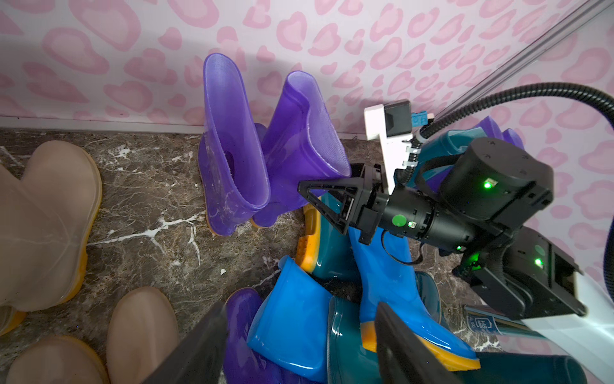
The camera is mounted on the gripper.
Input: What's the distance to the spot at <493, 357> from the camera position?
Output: The camera sees the spot at <493, 357> at a depth of 377 millimetres.
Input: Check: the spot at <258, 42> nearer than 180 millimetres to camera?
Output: no
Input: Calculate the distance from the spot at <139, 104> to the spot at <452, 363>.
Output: The distance from the spot at <139, 104> to the spot at <452, 363> is 713 millimetres.
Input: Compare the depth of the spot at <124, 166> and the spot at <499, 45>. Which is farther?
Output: Comparing the spot at <499, 45> and the spot at <124, 166>, the more distant object is the spot at <499, 45>.
